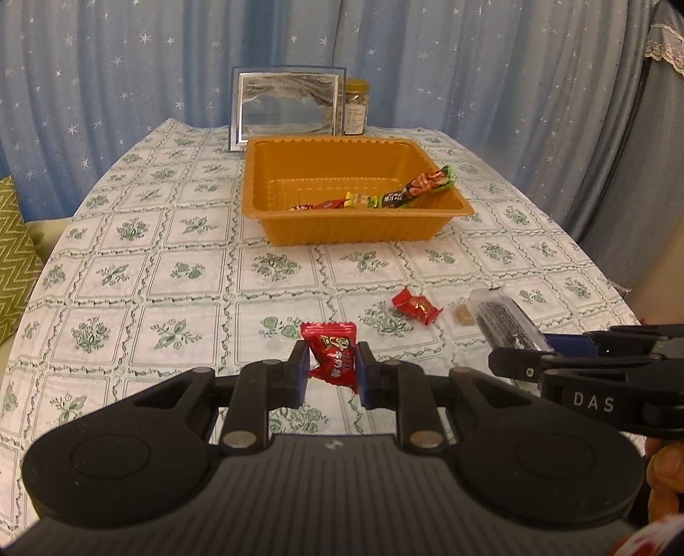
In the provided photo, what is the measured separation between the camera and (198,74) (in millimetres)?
638

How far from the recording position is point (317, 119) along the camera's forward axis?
556 millimetres

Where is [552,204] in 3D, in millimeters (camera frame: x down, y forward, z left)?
(-291, 1150, -970)

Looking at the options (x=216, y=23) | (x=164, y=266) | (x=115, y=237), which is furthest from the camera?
(x=216, y=23)

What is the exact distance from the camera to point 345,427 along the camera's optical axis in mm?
221

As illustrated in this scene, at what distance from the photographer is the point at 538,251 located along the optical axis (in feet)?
1.370

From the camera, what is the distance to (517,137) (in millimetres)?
853

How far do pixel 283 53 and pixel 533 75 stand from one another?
0.752 metres

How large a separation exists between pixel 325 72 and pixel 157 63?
0.448 meters

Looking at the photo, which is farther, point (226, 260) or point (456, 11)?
point (456, 11)

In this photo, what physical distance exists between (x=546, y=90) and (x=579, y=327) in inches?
37.96

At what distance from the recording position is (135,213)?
0.396 metres

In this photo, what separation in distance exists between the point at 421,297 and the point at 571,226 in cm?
135.4

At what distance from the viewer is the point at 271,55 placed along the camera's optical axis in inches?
26.70

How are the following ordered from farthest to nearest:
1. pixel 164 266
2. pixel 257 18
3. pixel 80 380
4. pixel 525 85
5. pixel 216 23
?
1. pixel 525 85
2. pixel 257 18
3. pixel 216 23
4. pixel 164 266
5. pixel 80 380

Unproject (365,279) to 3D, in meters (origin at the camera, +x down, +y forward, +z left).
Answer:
(0.009, 0.346, -0.035)

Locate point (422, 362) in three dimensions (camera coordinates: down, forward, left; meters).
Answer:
(0.083, 0.270, -0.080)

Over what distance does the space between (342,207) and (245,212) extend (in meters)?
0.114

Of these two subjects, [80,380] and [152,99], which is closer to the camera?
[80,380]

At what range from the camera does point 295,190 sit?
464 mm

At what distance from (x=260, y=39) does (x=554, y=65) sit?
0.954 m

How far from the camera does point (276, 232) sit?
348 millimetres

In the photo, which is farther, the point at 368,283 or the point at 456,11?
the point at 456,11
